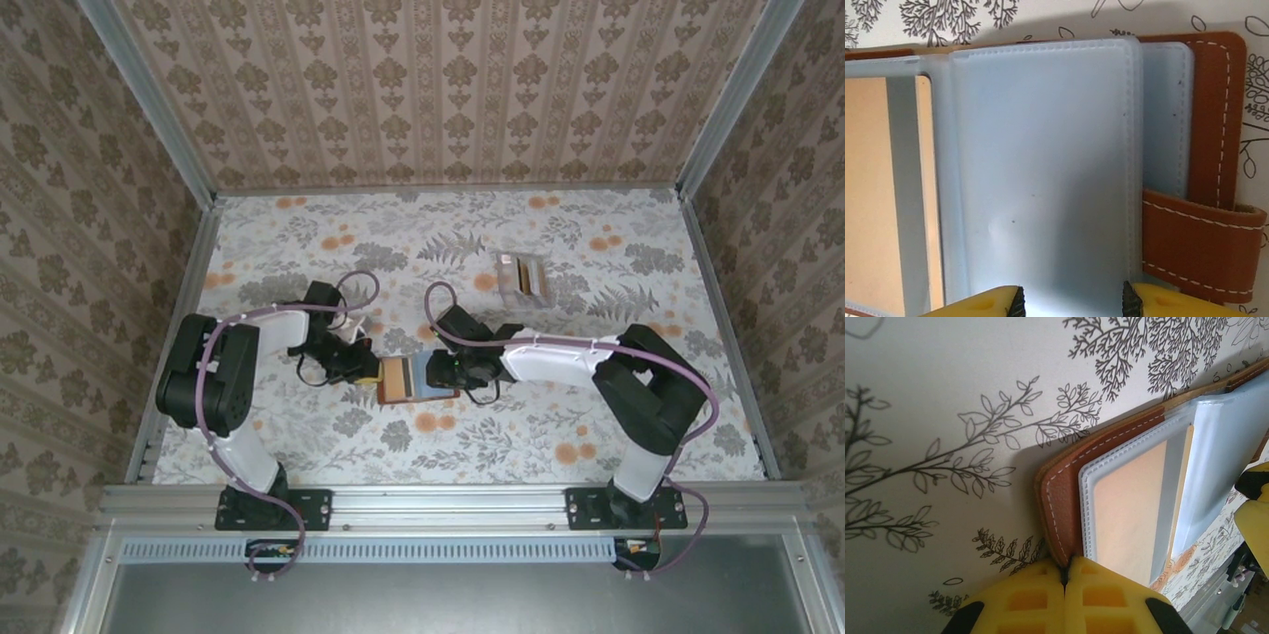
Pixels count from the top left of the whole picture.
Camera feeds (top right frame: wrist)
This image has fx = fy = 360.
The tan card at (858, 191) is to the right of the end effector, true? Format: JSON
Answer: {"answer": false}
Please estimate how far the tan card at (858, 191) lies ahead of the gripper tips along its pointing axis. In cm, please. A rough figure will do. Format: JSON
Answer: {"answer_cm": 5}
